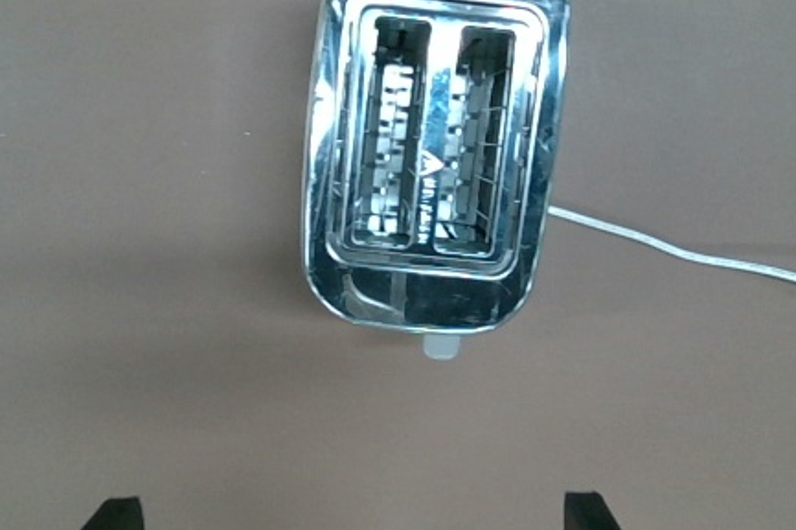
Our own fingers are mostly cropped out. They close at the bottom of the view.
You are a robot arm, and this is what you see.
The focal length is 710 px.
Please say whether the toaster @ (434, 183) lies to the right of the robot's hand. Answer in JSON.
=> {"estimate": true}
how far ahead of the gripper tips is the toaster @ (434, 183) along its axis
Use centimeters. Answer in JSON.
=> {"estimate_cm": 28.5}
